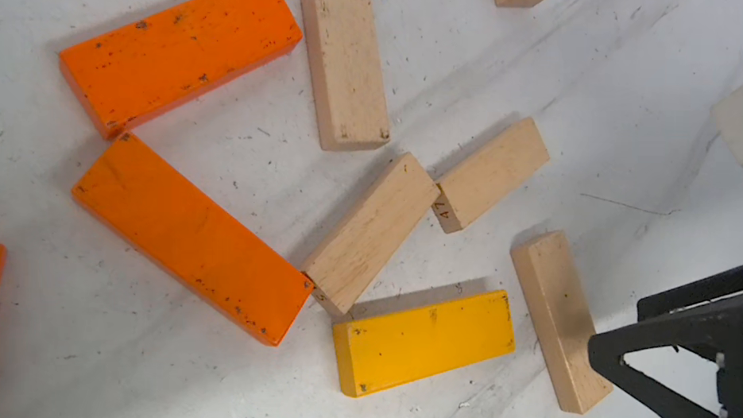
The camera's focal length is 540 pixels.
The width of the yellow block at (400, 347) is 0.028 m.
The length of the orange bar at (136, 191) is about 0.088 m.
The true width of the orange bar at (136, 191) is 0.029 m.
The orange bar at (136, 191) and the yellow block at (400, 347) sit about 0.122 m from each other.
